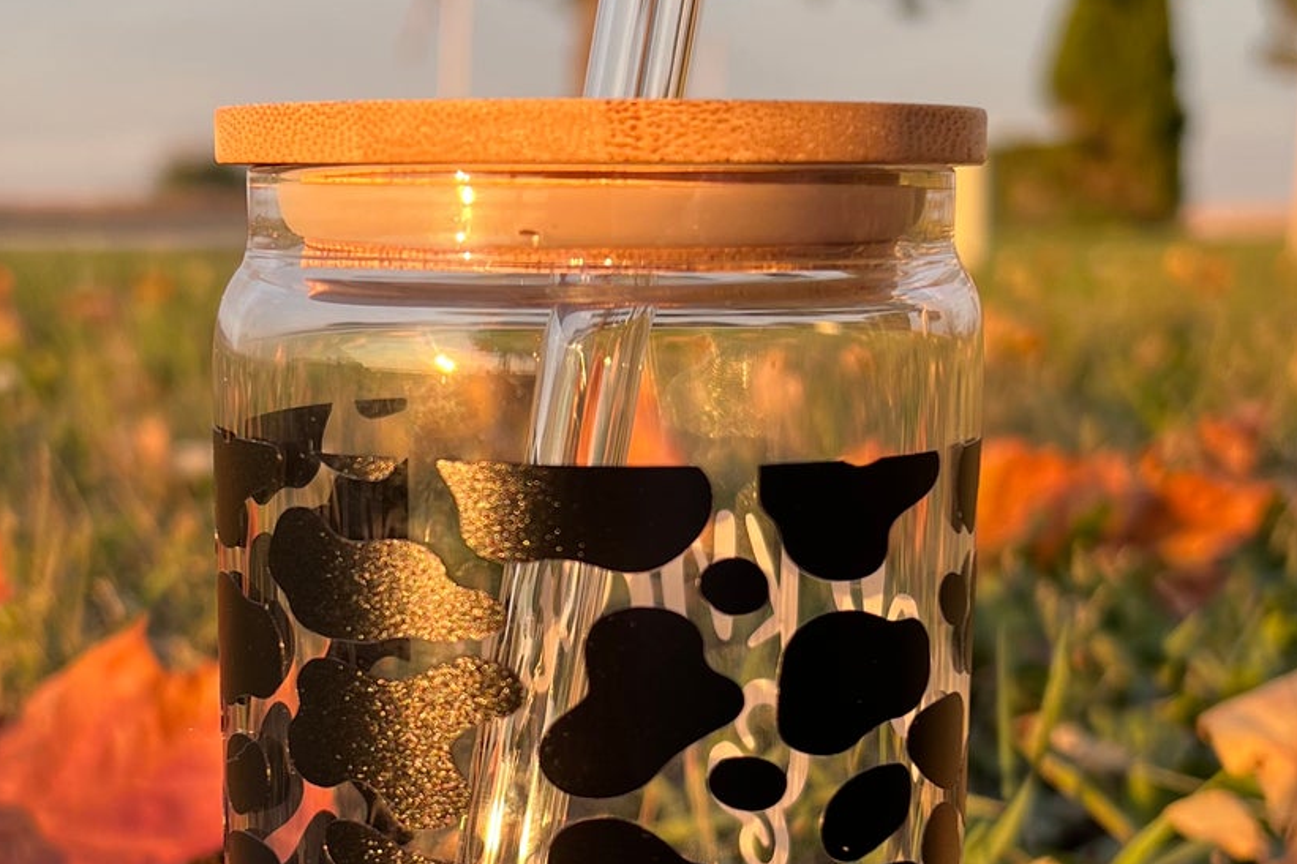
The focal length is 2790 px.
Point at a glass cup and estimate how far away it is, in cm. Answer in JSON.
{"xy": [591, 855], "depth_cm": 25.5}
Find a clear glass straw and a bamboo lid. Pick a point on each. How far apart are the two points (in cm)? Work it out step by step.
Clear glass straw: at (582, 326), depth: about 25.5 cm
Bamboo lid: at (602, 131), depth: about 23.2 cm
Offset across the image: about 1.3 cm
Depth offset = 25.5 - 23.2 = 2.3 cm
Total distance = sqrt(offset across the image^2 + depth offset^2) = sqrt(1.3^2 + 2.3^2) = 2.6 cm
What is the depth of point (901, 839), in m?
0.275
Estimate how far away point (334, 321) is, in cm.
26.3
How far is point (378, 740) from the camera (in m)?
0.260
